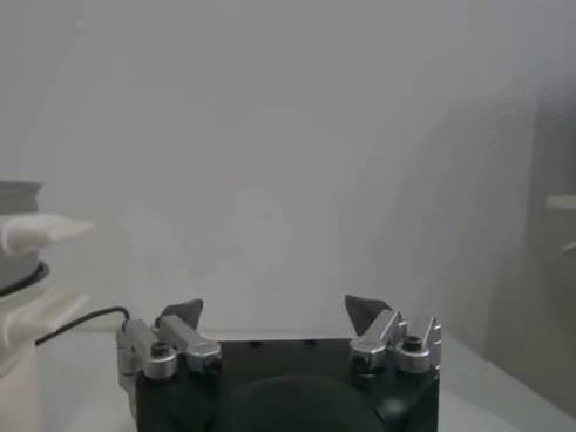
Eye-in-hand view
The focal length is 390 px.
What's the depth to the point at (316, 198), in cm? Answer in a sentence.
The estimated depth of the point at (316, 198) from the camera is 60.6 centimeters.

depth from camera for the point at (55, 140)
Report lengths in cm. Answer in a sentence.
The point at (55, 140) is at a depth of 53.8 centimeters.

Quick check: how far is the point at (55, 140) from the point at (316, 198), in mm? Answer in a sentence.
The point at (55, 140) and the point at (316, 198) sit about 393 millimeters from each other.

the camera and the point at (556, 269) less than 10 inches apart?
No.

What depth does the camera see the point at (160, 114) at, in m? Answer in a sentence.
From where the picture was taken, the point at (160, 114) is about 0.559 meters away.

